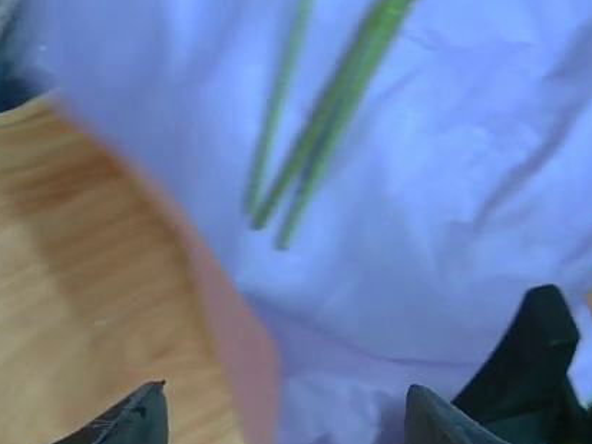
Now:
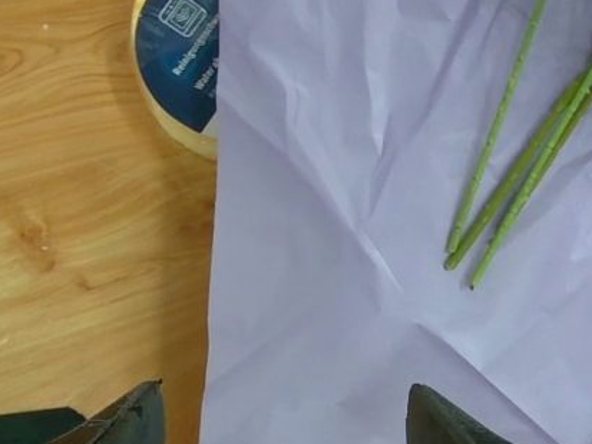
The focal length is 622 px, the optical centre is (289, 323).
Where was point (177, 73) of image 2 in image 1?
out of view
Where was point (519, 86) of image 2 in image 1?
[323, 4]
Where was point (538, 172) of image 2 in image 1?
[348, 108]
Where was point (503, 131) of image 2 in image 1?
[308, 60]
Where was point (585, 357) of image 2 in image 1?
[404, 301]
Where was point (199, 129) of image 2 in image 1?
out of view
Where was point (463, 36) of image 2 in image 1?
out of view
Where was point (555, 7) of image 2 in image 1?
out of view
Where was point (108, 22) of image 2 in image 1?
out of view
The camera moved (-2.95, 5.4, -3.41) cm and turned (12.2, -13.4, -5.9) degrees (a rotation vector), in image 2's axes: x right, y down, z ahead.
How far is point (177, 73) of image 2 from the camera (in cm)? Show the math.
Match in image 1: out of view, so can't triangulate
Depth ≈ 29.7 cm
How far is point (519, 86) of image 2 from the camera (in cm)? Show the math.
Match in image 1: (323, 4)
Lens distortion: small
Without the rotation = (323, 4) rotated by (-12.2, 13.4, 5.9) degrees = (490, 159)
Shift in y = 159 - 86 = 73 px
Pixels from centre = 159 - 323 = -164 px
Depth = (focal length × move down - pixels from centre × move ahead) / shift = (622 × 5.4 - (-164) × (-3.41)) / 73 = (3358.8 - 559.24) / 73 = 2799.56 / 73 = 38.4 cm
